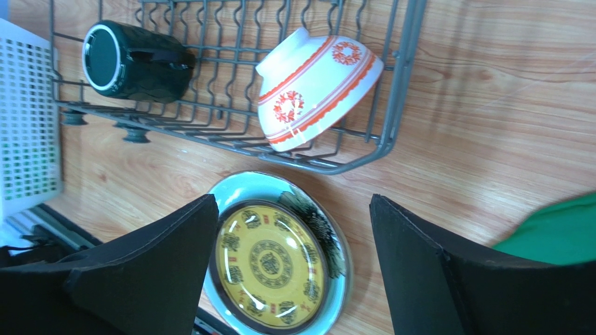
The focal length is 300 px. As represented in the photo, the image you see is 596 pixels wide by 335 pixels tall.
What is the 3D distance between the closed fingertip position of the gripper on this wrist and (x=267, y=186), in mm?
171

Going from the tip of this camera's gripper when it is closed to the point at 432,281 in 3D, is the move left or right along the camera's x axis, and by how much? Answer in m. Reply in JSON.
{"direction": "right", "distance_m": 0.038}

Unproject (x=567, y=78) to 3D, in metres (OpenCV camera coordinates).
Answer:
(0.206, -0.066, 0.225)

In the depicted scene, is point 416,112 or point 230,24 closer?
point 416,112

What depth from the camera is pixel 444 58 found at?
0.26m

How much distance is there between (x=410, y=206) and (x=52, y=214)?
67.4cm

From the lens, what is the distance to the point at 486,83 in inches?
9.76

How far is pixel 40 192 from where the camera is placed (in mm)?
518

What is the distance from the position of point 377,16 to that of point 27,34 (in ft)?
1.79

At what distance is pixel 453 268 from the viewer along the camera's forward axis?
6.9 centimetres

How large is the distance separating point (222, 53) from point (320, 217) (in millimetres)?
233

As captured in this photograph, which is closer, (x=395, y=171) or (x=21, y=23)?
(x=395, y=171)

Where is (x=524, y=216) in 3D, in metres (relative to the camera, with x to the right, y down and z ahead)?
(0.190, 0.041, 0.245)

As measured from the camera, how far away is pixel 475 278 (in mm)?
61

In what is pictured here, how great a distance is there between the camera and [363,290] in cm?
31.4

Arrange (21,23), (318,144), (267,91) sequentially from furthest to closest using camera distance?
(21,23) → (318,144) → (267,91)

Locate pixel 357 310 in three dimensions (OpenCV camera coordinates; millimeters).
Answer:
(68, 155, 320)

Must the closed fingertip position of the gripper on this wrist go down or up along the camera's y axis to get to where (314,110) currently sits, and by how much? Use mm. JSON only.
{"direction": "up", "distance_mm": 55}

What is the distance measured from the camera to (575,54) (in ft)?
0.72

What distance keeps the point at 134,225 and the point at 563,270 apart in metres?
0.53

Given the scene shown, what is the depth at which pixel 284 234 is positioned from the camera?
32.2 cm

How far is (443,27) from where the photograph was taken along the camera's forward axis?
0.26m

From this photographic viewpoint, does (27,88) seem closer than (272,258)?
No

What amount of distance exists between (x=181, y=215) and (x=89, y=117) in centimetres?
51.1

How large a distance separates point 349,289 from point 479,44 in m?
0.25

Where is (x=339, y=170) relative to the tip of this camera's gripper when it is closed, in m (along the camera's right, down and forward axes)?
(0.035, -0.014, 0.075)

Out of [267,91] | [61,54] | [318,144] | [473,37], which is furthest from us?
[61,54]
